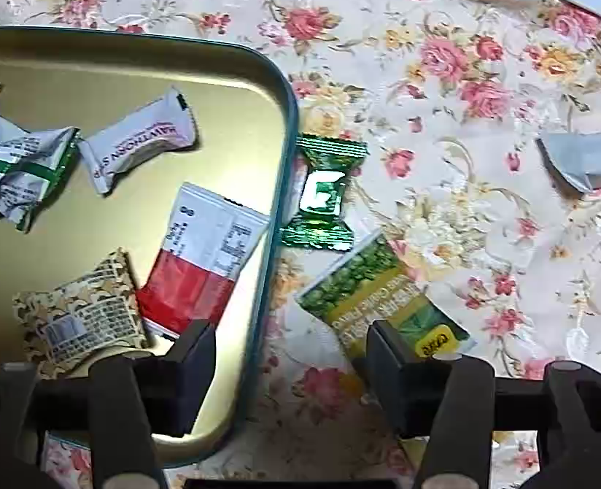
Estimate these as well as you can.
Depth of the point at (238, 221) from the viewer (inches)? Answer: I'd estimate 10.4 inches.
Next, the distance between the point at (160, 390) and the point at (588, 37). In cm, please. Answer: They're about 29.5 centimetres apart.
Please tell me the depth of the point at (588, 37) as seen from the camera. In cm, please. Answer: 26.7 centimetres from the camera.
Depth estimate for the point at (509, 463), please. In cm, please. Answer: Depth: 23.8 centimetres.
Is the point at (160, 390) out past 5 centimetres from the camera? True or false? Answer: true
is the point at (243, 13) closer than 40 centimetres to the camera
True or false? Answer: true
